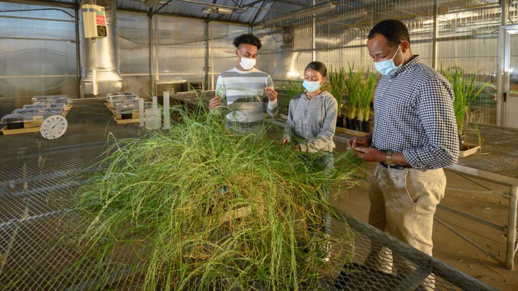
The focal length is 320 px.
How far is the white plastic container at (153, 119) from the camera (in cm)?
216.3
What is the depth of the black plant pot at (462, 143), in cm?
200.6
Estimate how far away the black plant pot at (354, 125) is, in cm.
284.2
